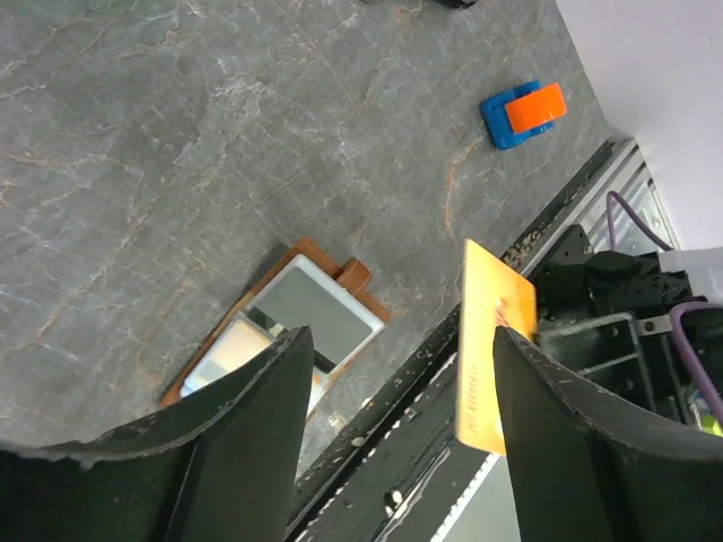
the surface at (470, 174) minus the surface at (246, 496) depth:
42.1 cm.
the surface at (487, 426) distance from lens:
17.9 cm.
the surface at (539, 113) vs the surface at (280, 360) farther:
The surface at (539, 113).
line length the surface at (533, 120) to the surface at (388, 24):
16.8 cm.
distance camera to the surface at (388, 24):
46.0 cm.
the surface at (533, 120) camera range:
47.4 cm.
